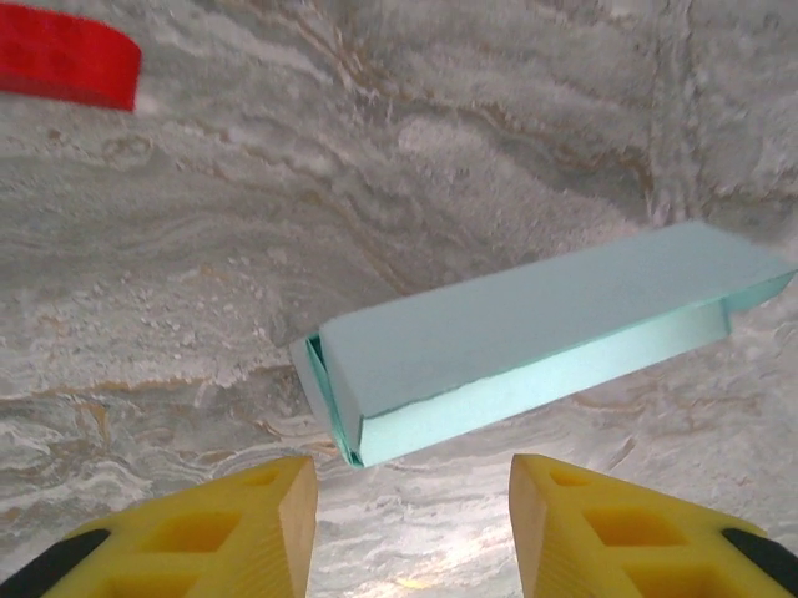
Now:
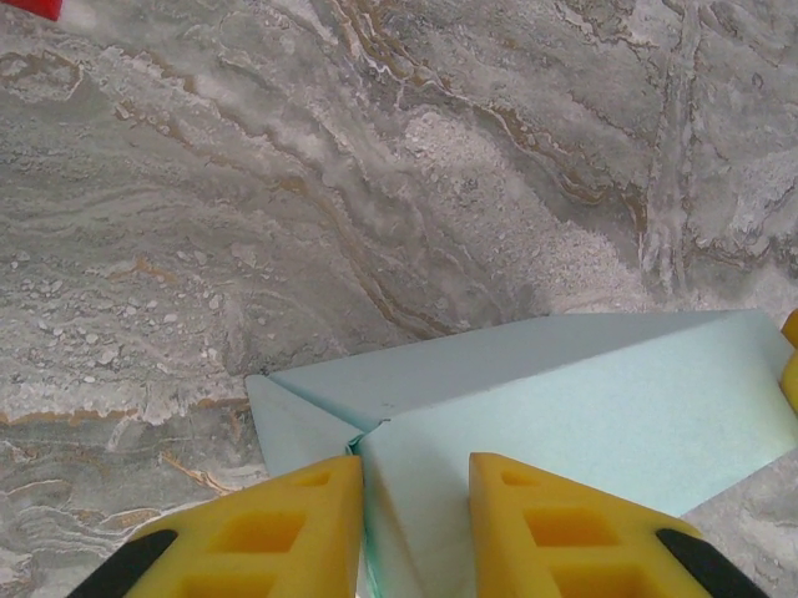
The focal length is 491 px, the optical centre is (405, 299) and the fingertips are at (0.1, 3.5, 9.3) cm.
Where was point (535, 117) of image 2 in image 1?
[518, 106]
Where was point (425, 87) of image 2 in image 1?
[411, 101]
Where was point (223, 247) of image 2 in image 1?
[261, 251]
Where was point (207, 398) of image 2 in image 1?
[261, 365]
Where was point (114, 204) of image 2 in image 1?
[181, 231]
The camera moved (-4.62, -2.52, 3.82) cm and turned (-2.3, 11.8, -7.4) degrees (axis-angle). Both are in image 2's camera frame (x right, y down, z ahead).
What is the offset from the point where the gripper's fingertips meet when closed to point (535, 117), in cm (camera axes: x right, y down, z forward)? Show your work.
Match in image 1: (518, 106)
Lens distortion: small
With the camera's turn undone = (518, 106) rotated by (2.3, -11.8, 7.4) degrees = (441, 99)
Parallax in x = 441 - 535 = -94 px
Pixels from centre = 441 - 405 = 36 px
Depth = (focal length * move right - pixels from centre * move ahead) / parallax = (491 * (-4.62) - 36 * 3.82) / (-94) = (-2268.42 - 137.52) / (-94) = -2405.94 / (-94) = 25.6 cm
Right of the camera = (x - centre x) * depth / focal length = (535 - 405) * 25.6 / 491 = 6.8 cm
Down from the camera = (y - centre y) * depth / focal length = (117 - 299) * 25.6 / 491 = -9.5 cm
From the fingertips = (right, down, depth) - fingertips = (6.8, -9.5, 25.6) - (0.1, 3.5, 9.3) = (6.7, -13.0, 16.3) cm
Between the fingers? no
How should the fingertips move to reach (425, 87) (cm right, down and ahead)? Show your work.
Match in image 1: (411, 101)
Lens distortion: small
With the camera's turn undone = (411, 101) rotated by (2.3, -11.8, 7.4) degrees = (336, 71)
Parallax in x = 336 - 425 = -89 px
Pixels from centre = 336 - 405 = -69 px
Depth = (focal length * move right - pixels from centre * move ahead) / parallax = (491 * (-4.62) - (-69) * 3.82) / (-89) = (-2268.42 - (-263.58)) / (-89) = -2004.84 / (-89) = 22.5 cm
Right of the camera = (x - centre x) * depth / focal length = (425 - 405) * 22.5 / 491 = 0.9 cm
Down from the camera = (y - centre y) * depth / focal length = (87 - 299) * 22.5 / 491 = -9.7 cm
From the fingertips = (right, down, depth) - fingertips = (0.9, -9.7, 22.5) - (0.1, 3.5, 9.3) = (0.8, -13.2, 13.2) cm
Between the fingers? no
